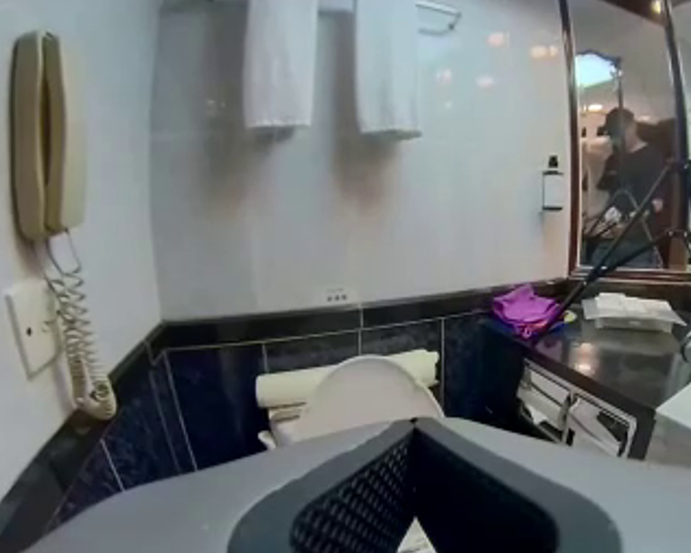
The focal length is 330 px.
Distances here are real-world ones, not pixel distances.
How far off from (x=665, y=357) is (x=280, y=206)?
3.028ft

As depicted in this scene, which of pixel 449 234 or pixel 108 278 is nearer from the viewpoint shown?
pixel 108 278

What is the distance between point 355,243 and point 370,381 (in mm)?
316

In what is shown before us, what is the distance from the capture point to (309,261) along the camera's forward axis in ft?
2.500

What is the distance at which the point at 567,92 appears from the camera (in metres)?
0.807

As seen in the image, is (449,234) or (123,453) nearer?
(123,453)

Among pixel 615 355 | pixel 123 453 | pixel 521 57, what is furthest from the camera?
pixel 521 57

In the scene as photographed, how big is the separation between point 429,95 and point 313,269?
0.521 meters

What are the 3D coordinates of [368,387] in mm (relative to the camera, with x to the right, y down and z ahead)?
(41, 220, 638)

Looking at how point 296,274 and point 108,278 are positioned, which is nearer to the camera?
point 108,278

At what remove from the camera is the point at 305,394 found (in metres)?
0.734

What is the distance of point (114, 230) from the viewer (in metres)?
0.522

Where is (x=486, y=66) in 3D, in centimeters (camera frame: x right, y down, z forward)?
(37.1, -58.1, 75.1)

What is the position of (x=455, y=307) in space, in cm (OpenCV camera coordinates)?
(29.5, 8.6, 85.7)

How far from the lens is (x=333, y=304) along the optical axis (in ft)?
2.600

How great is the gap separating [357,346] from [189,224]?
1.577ft

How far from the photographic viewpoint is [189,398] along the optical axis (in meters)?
0.767

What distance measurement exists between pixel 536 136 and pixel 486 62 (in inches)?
10.42

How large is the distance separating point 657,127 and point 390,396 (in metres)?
1.271

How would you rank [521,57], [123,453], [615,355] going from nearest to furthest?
[123,453], [615,355], [521,57]

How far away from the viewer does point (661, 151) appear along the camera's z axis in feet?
2.598

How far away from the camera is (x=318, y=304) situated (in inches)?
30.89

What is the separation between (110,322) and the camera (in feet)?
1.622
